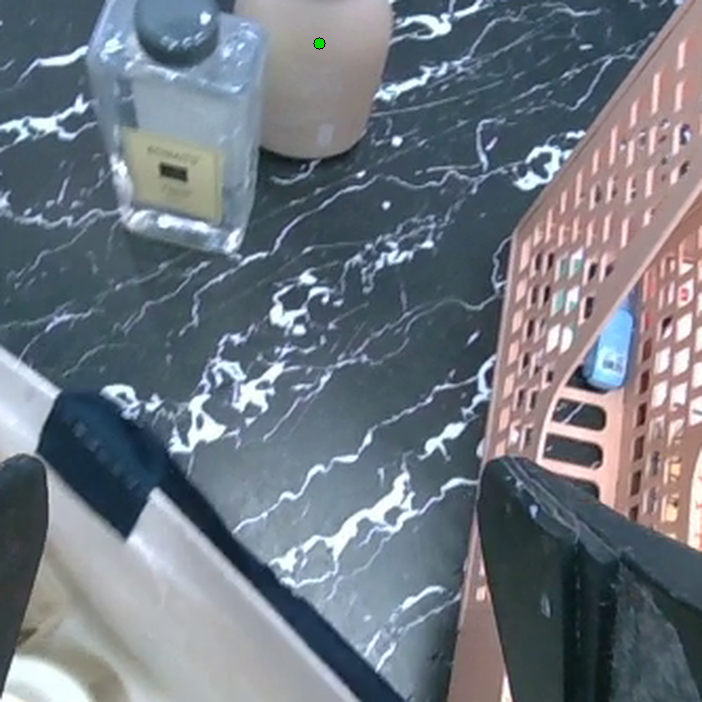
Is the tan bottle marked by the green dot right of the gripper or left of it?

Right

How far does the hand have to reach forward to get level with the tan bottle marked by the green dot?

32.2 cm

